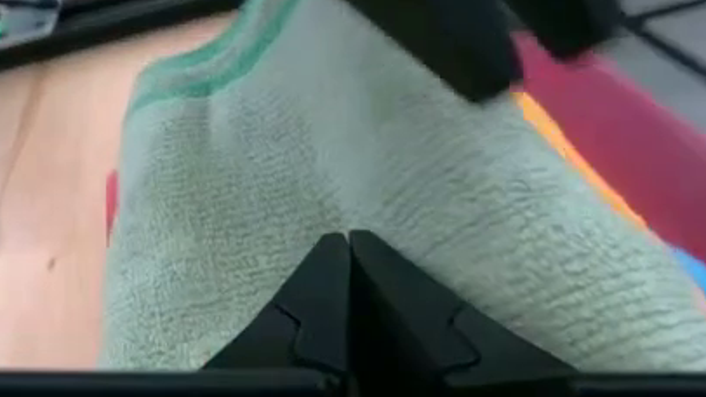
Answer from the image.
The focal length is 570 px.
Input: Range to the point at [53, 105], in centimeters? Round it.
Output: The depth is 36 centimeters.
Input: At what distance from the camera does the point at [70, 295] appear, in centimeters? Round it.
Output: About 24 centimeters.
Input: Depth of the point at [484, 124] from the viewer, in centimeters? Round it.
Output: Roughly 11 centimeters from the viewpoint.
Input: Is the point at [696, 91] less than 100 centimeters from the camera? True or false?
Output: false
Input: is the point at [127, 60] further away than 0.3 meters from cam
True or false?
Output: true
